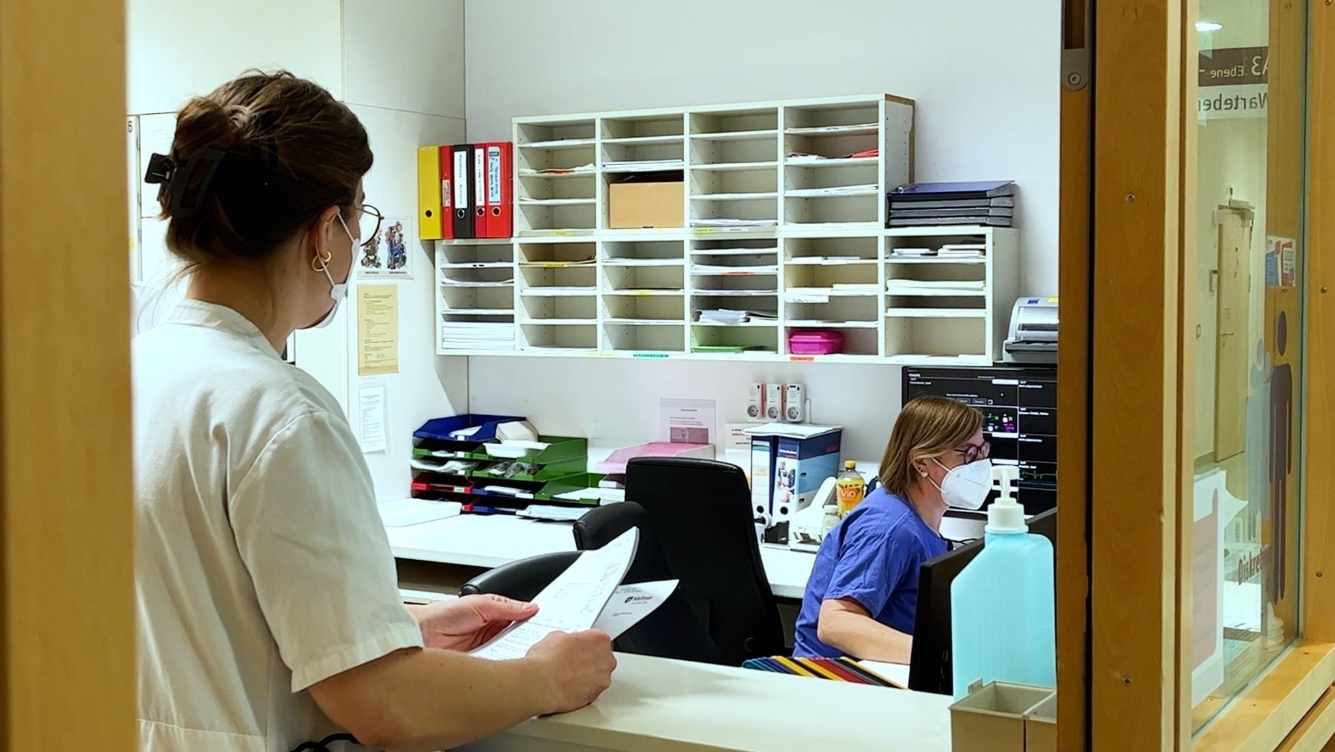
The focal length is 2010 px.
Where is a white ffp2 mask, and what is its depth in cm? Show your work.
Position in the image: (336, 286)
Edge pixels: (323, 328), (342, 216)
Size in pixels = sqrt((342 - 323)^2 + (328 - 216)^2) = 114 px
Physical size ≈ 14.3 cm
Depth = focal length * physical size / size in pixels = 2010 * 14.3 / 114 = 252.1 cm
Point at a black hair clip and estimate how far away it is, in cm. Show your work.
Position in the image: (184, 179)
Edge pixels: (158, 194), (226, 154)
Size in pixels = sqrt((226 - 158)^2 + (194 - 154)^2) = 79 px
Physical size ≈ 9.2 cm
Depth = focal length * physical size / size in pixels = 2010 * 9.2 / 79 = 234.1 cm
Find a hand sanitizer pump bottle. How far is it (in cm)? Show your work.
Position in the image: (1004, 601)
Edge pixels: (998, 679), (1012, 465)
Size in pixels = sqrt((1012 - 998)^2 + (679 - 465)^2) = 214 px
Physical size ≈ 25.0 cm
Depth = focal length * physical size / size in pixels = 2010 * 25.0 / 214 = 234.8 cm
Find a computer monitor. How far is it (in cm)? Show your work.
Position in the image: (938, 610)
Edge pixels: (909, 688), (1049, 509)
Size in pixels = sqrt((1049 - 909)^2 + (688 - 509)^2) = 227 px
Physical size ≈ 33.6 cm
Depth = focal length * physical size / size in pixels = 2010 * 33.6 / 227 = 297.5 cm
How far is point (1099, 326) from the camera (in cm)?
198.3
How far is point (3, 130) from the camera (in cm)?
126.1
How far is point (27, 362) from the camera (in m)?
1.270
